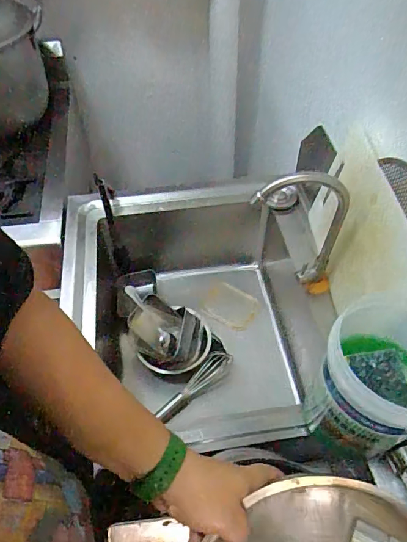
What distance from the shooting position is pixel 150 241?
104.2cm

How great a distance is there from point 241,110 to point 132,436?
130.5 centimetres

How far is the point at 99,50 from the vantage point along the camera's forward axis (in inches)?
49.81

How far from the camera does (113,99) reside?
1434mm

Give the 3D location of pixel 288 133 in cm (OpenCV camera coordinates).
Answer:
(28.8, -46.8, 139.1)

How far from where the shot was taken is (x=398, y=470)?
1.870 feet

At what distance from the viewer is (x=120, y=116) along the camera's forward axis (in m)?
1.49

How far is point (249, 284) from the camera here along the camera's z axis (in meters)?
1.13

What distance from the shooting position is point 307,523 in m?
0.49

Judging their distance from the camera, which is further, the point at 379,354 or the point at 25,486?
the point at 379,354

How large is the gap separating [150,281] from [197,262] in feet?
0.45

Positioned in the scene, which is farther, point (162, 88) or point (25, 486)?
point (162, 88)

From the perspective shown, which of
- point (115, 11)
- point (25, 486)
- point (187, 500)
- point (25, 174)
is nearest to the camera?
point (25, 486)

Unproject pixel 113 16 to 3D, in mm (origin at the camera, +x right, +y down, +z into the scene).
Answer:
(-256, -724, 1172)

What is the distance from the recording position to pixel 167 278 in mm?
1093

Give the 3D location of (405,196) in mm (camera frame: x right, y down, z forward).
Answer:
(295, -108, 594)

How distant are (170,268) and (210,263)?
0.11 metres

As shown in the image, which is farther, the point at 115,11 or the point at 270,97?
the point at 270,97

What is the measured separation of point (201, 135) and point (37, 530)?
147.8cm

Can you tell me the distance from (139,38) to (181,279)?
28.97 inches

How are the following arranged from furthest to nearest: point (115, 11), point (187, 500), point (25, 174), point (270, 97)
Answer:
point (270, 97), point (115, 11), point (25, 174), point (187, 500)

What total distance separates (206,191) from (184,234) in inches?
4.87

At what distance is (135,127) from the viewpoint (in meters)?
1.52
